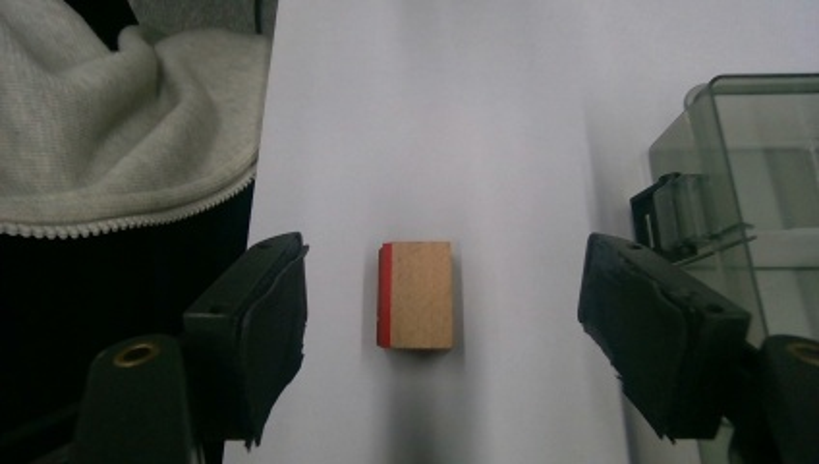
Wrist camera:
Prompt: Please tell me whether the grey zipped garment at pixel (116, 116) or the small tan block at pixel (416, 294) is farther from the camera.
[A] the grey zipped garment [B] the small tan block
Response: [A]

